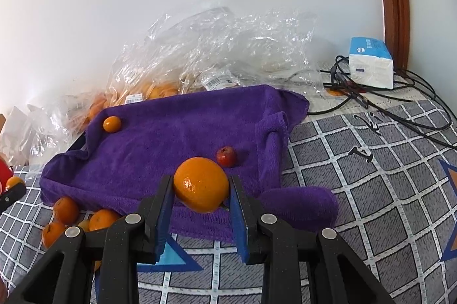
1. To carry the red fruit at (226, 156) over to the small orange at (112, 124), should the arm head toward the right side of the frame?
no
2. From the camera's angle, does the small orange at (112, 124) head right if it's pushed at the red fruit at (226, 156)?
yes
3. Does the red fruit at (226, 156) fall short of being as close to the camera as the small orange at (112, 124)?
no
